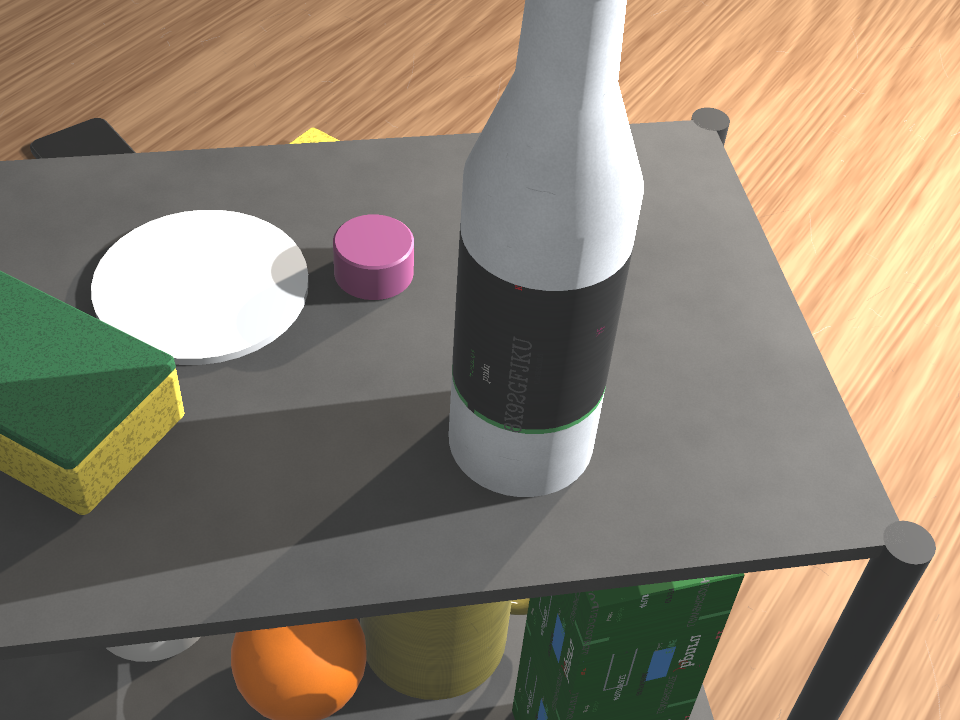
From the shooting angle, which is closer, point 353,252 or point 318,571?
point 318,571

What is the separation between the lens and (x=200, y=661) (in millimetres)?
760

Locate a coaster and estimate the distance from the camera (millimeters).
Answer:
(202,285), 557 millimeters

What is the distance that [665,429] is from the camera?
521mm

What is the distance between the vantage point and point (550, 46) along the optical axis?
359mm

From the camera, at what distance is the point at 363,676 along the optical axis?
75.9 centimetres

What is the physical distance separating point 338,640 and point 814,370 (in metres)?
0.31

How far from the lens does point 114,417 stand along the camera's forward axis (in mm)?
465

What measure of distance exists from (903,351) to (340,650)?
20.81 inches

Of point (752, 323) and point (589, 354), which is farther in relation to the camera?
point (752, 323)

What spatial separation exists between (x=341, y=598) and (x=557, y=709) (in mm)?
218

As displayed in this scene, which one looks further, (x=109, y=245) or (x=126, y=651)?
(x=126, y=651)

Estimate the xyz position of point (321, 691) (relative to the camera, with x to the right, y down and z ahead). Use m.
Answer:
(-0.089, 0.185, 0.694)

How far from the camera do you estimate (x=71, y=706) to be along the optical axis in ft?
2.41

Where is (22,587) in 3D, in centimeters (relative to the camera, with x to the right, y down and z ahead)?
(-16.7, 8.3, 45.4)

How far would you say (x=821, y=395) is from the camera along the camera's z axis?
0.54 meters

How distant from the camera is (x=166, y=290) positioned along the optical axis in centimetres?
55.4

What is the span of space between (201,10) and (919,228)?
2.375 ft
